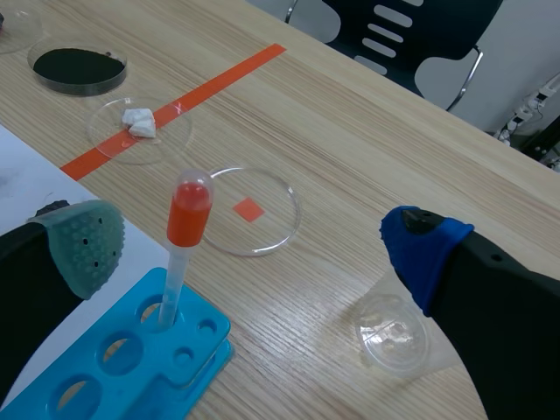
Looking at this photo, is the spot at pixel (363,292) or the spot at pixel (166,395) farther from where the picture was taken?
A. the spot at pixel (363,292)
B. the spot at pixel (166,395)
-> A. the spot at pixel (363,292)
Looking at this photo, is the spot at pixel (214,97) or the spot at pixel (521,41) farther from where the picture was taken?
A. the spot at pixel (214,97)
B. the spot at pixel (521,41)
-> B. the spot at pixel (521,41)
Looking at this photo, is the spot at pixel (152,178) or the spot at pixel (246,31) farther from where the picture was taken?
A. the spot at pixel (246,31)
B. the spot at pixel (152,178)
-> A. the spot at pixel (246,31)
depth from camera for the spot at pixel (159,145)
A. 31.4cm
B. 20.9cm
-> A. 31.4cm
Not the pixel distance, the real one: how far is the spot at pixel (521,41) from the spot at pixel (152,178)?
A. 148.3cm
B. 378.4cm
C. 236.9cm
D. 92.8cm
-> A. 148.3cm
